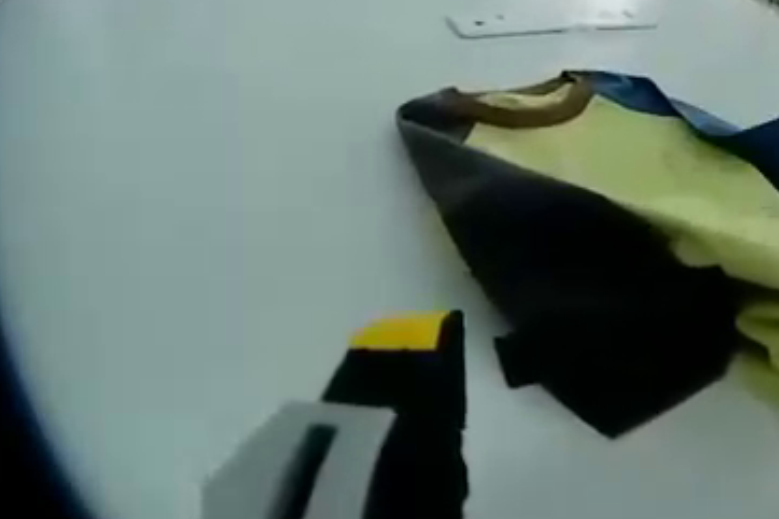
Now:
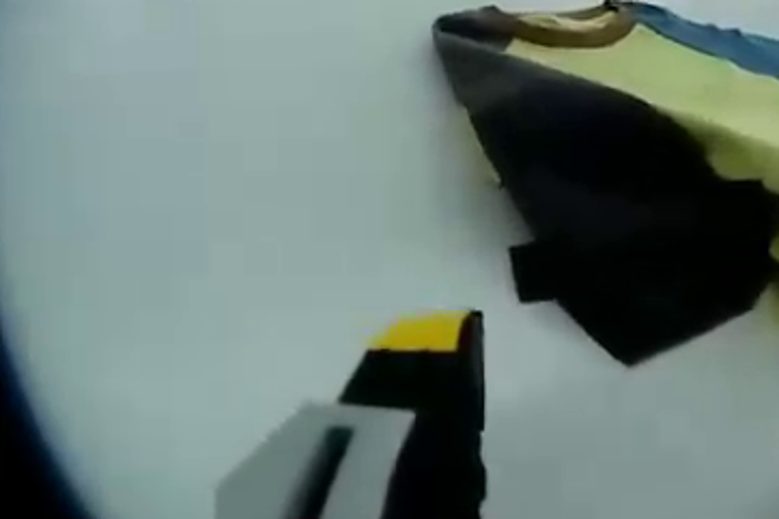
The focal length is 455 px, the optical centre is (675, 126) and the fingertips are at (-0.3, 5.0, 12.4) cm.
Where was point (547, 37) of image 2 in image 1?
[508, 118]
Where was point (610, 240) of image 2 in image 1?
[583, 325]
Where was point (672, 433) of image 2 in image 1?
[657, 496]
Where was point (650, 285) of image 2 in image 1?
[625, 363]
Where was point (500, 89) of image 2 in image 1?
[465, 186]
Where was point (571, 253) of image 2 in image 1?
[547, 334]
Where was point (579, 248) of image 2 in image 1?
[555, 335]
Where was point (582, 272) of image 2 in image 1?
[559, 351]
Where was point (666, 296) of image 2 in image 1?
[640, 372]
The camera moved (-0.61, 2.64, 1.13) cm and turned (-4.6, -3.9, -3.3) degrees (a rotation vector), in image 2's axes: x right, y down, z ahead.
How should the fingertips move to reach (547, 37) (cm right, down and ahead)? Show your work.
Match in image 1: (508, 118)
Lens distortion: too large to triangulate
Depth by eye ~ 33.0 cm
Right of the camera ~ -9.7 cm
Down from the camera ~ -6.7 cm
Offset = (right, down, depth) - fingertips = (-9.7, -6.7, 33.0) - (-0.3, 5.0, 12.4) = (-9.4, -11.7, 20.6) cm
Is that point where the fingertips would close? no
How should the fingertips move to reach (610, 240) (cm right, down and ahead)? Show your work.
Match in image 1: (583, 325)
Lens distortion: too large to triangulate
Depth by eye ~ 19.6 cm
Right of the camera ~ -2.9 cm
Down from the camera ~ 5.1 cm
Offset = (right, down, depth) - fingertips = (-2.9, 5.1, 19.6) - (-0.3, 5.0, 12.4) = (-2.6, 0.1, 7.2) cm
Is that point where the fingertips would close? no
